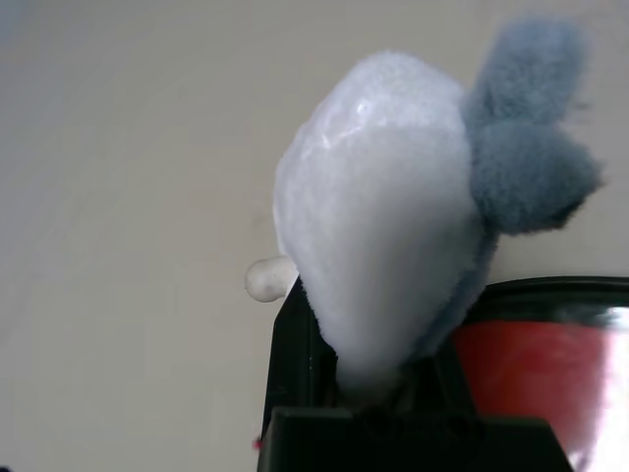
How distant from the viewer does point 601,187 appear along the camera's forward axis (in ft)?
0.52

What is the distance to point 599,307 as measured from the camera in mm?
130

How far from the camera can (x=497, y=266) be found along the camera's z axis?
0.542 feet

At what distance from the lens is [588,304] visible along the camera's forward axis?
132mm

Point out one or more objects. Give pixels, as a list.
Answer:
- grey-white plush pouch (392, 198)

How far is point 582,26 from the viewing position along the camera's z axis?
190 mm
